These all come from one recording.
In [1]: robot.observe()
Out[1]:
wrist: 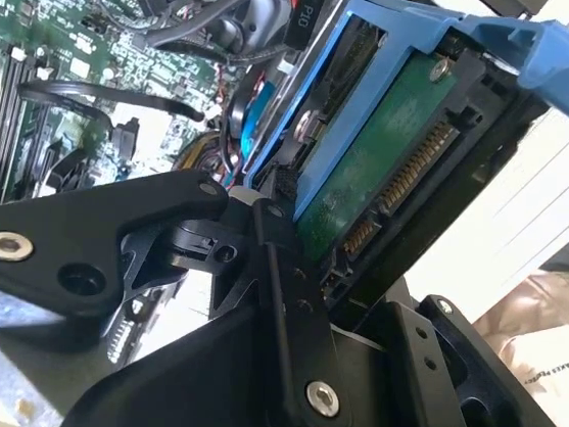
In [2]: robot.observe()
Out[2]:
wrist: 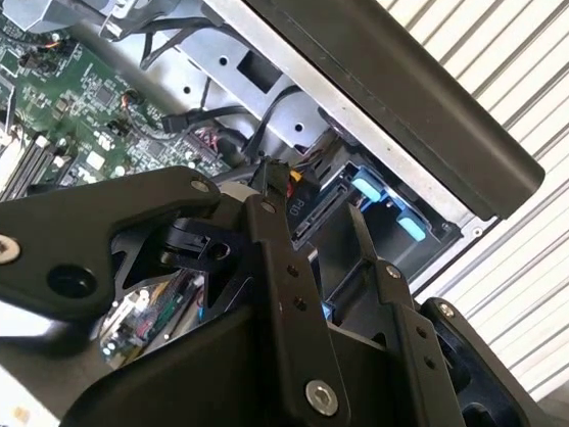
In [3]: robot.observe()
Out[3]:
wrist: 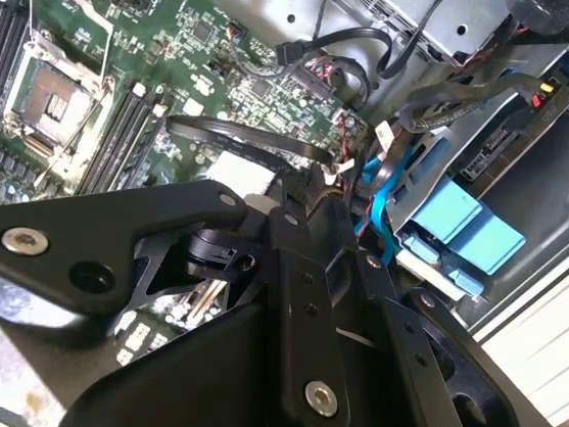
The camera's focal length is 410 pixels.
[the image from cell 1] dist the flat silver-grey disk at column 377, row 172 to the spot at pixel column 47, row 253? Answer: Straight line: 73 mm.
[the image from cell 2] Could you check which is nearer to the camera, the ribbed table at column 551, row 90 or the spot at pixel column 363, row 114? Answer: The spot at pixel column 363, row 114, I think.
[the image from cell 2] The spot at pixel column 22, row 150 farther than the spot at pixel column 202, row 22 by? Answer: The spot at pixel column 22, row 150 is farther by 126 mm.
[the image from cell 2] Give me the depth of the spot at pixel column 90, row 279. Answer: Its depth is about 68 mm.
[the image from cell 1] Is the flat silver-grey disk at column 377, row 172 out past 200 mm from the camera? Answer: no
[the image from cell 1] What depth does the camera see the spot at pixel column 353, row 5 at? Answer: Maybe 167 mm.
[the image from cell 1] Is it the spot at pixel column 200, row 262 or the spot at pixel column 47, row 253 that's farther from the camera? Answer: It's the spot at pixel column 200, row 262.
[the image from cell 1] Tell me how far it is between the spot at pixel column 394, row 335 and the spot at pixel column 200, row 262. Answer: The distance is about 51 mm.
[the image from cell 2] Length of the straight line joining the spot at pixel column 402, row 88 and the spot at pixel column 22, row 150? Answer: It's about 335 mm.
